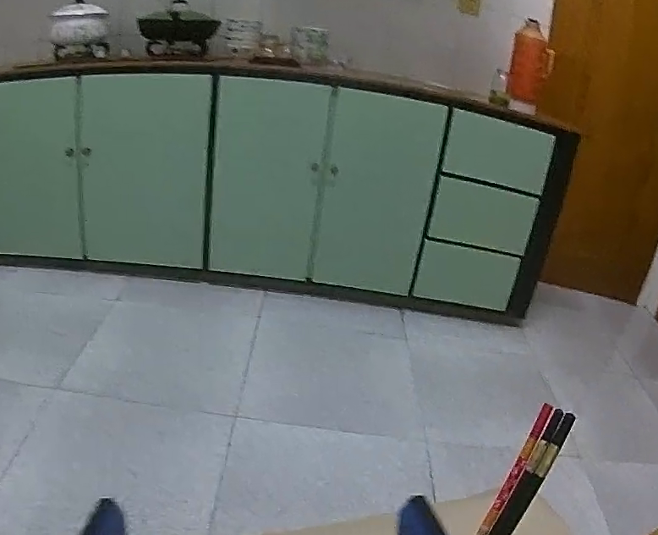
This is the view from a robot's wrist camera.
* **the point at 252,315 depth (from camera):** 1.70 m
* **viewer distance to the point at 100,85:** 1.53 m
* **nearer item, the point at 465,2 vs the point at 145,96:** the point at 145,96
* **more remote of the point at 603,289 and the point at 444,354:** the point at 603,289
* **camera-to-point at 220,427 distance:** 1.21 m
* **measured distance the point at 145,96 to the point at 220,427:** 1.07 m
